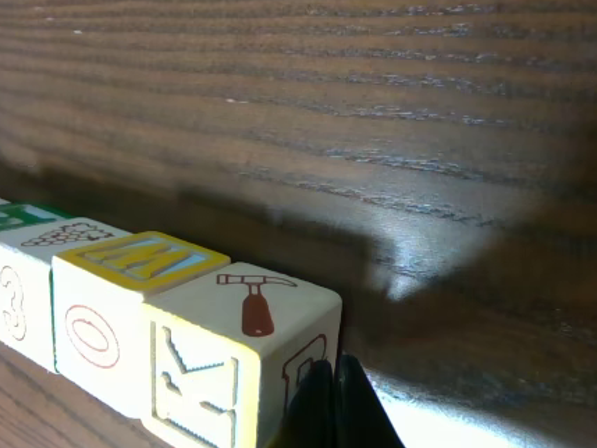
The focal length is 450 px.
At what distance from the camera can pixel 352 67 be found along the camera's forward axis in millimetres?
92

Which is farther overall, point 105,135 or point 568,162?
point 105,135

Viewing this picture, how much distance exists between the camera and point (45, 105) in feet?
0.483

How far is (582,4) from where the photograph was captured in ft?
0.229

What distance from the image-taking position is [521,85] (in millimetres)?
76

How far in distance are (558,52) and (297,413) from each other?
72 millimetres

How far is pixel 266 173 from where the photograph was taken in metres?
0.107

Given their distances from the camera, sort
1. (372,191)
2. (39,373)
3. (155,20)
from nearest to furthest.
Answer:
1. (372,191)
2. (155,20)
3. (39,373)

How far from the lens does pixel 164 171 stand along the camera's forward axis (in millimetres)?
125

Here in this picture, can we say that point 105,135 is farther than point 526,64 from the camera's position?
Yes

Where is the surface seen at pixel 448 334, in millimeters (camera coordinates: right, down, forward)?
(31, 23, 91)

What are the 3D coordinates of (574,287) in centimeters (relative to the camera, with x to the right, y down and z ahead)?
(4.9, 1.1, 7.7)

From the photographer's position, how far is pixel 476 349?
8.8 centimetres

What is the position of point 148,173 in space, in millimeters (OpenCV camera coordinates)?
(-42, -14, 128)

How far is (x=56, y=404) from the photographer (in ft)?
0.580

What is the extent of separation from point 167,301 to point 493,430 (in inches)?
2.80

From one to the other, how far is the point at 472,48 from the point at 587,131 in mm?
24

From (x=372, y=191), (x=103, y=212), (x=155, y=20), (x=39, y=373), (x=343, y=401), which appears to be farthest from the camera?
(x=39, y=373)

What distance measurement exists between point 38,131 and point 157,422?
4.23 inches

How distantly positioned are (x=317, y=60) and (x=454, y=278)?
0.053 meters

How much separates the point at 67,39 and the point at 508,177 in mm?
128

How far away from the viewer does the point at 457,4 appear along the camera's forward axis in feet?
0.261

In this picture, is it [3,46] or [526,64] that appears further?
[3,46]
